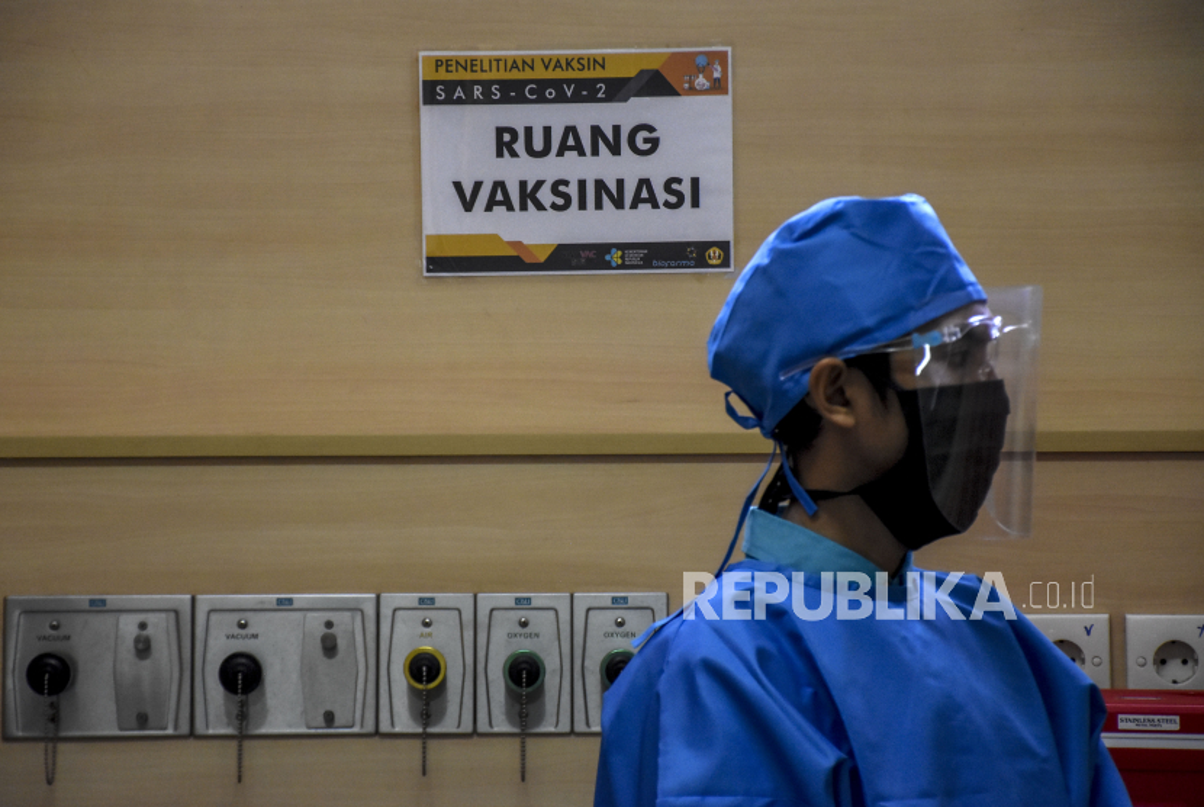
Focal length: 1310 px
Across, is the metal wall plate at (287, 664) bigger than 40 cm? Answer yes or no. No.
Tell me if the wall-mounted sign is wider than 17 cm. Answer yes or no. Yes.
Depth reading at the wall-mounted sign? 155.9 cm.
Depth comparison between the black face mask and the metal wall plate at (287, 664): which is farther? The metal wall plate.
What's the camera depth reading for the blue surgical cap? 104.8 cm.
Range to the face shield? 107.7 cm.
